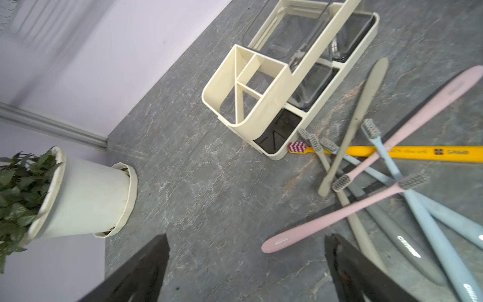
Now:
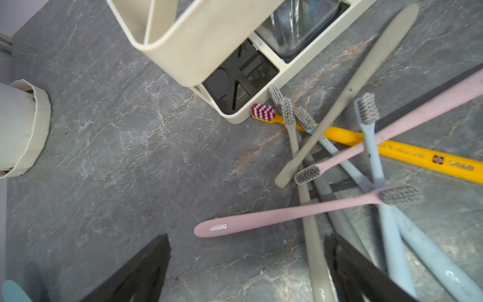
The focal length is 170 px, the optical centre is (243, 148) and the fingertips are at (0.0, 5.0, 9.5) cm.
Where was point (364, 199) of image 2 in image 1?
[389, 191]
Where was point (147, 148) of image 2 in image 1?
[213, 192]
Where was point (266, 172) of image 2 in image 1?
[309, 190]
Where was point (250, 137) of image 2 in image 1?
[291, 167]
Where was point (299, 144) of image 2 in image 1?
[330, 163]
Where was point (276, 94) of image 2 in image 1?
[304, 133]
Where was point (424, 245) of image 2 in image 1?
[453, 218]
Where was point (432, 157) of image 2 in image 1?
[433, 151]
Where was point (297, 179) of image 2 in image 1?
[335, 188]
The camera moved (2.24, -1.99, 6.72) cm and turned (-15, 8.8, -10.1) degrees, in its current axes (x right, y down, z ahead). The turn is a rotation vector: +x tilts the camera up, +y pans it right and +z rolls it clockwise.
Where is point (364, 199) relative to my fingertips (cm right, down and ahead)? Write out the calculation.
Match in image 1: (389, 191)
Lens distortion: small
Corrected for the turn = (389, 191) rotated by (15, -8.8, 10.1) degrees = (339, 163)
Disparity in y = 163 - 199 = -36 px
Pixels from centre = 163 - 148 = 15 px
Depth = (focal length * move down - pixels from centre * move ahead) / disparity = (170 * (-1.99) - 15 * 6.72) / (-36) = (-338.3 - 100.8) / (-36) = -439.1 / (-36) = 12.2 cm
Right of the camera: about 8.7 cm
Down from the camera: about 3.4 cm
From the fingertips = (right, down, depth) - fingertips = (8.7, 3.4, 12.2) - (0.0, 5.0, 9.5) = (8.7, -1.6, 2.7) cm
If I closed now, would that point be between the fingertips? no
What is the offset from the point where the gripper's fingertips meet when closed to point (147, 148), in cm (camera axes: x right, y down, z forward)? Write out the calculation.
Match in image 1: (213, 192)
Lens distortion: small
Corrected for the turn = (213, 192) rotated by (15, -8.8, 10.1) degrees = (183, 139)
Disparity in x = 183 - 147 = 36 px
Pixels from centre = 183 - 243 = -60 px
Depth = (focal length * move right - pixels from centre * move ahead) / disparity = (170 * 2.24 - (-60) * 6.72) / 36 = (380.8 - (-403.2)) / 36 = 784 / 36 = 21.8 cm
Right of the camera = (x - centre x) * depth / focal length = (147 - 243) * 21.8 / 170 = -12.3 cm
Down from the camera = (y - centre y) * depth / focal length = (148 - 148) * 21.8 / 170 = 0.0 cm
From the fingertips = (right, down, depth) - fingertips = (-12.3, 0.0, 21.8) - (0.0, 5.0, 9.5) = (-12.3, -5.0, 12.3) cm
If I closed now, would that point be between the fingertips? no
